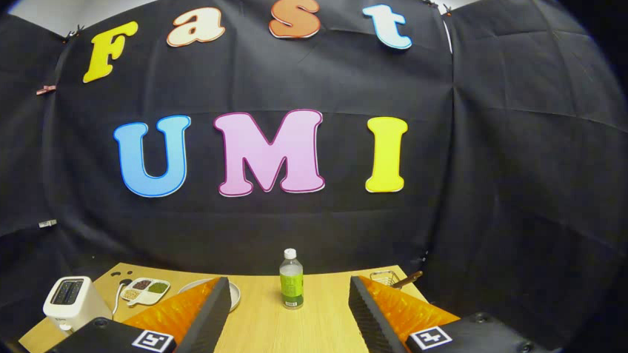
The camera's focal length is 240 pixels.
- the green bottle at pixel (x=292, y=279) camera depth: 556 millimetres
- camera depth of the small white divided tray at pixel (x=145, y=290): 569 millimetres
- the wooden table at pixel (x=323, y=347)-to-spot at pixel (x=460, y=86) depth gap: 423 millimetres
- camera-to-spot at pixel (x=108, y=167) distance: 721 millimetres
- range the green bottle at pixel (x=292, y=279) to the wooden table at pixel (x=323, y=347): 217 millimetres
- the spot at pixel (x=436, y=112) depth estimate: 868 millimetres
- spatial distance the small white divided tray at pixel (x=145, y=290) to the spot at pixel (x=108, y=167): 576 millimetres
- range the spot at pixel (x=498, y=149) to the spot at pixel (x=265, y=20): 1028 millimetres
